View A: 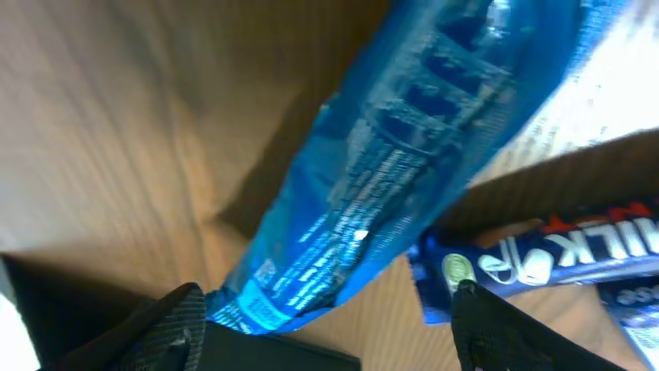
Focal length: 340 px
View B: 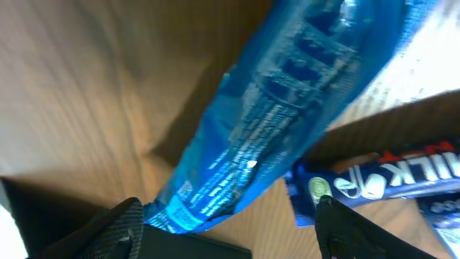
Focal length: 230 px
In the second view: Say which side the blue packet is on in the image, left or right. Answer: Right.
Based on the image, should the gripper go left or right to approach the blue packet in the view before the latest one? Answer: Right.
